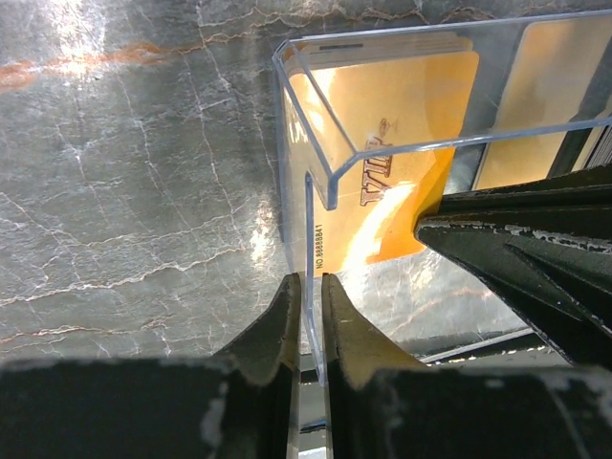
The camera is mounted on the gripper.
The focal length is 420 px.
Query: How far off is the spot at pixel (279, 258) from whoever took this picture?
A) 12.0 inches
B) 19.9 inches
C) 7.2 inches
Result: C
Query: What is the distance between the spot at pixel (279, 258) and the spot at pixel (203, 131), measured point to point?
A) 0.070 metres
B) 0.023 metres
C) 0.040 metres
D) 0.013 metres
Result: A
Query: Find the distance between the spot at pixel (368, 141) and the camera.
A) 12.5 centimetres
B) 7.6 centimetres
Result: A
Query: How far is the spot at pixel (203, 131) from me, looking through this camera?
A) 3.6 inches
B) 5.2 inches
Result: B
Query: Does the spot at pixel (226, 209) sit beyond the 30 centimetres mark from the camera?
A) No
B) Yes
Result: A
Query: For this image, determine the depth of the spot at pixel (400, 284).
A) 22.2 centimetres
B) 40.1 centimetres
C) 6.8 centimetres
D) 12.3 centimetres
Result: A
